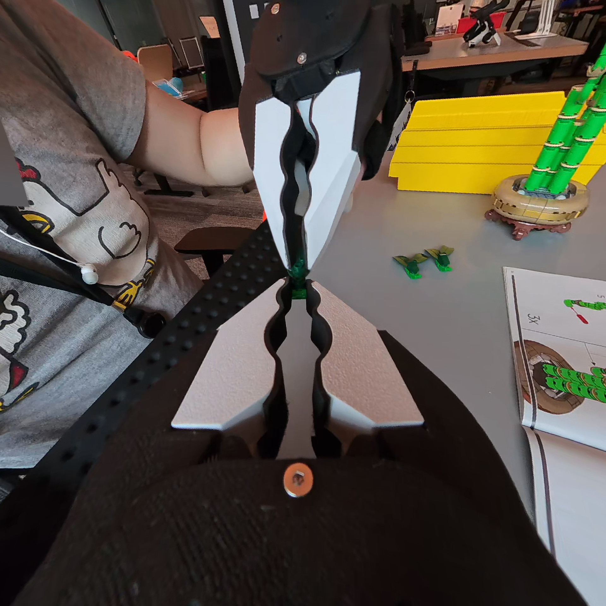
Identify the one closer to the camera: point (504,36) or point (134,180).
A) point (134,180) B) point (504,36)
B) point (504,36)

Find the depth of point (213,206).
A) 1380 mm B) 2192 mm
B) 2192 mm

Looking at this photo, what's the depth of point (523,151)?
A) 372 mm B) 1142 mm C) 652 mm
A) 372 mm

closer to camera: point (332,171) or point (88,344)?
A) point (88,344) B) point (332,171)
B) point (332,171)

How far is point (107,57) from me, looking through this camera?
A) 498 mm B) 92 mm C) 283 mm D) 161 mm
C) 283 mm

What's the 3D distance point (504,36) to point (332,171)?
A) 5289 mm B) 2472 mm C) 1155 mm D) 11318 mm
B) 2472 mm

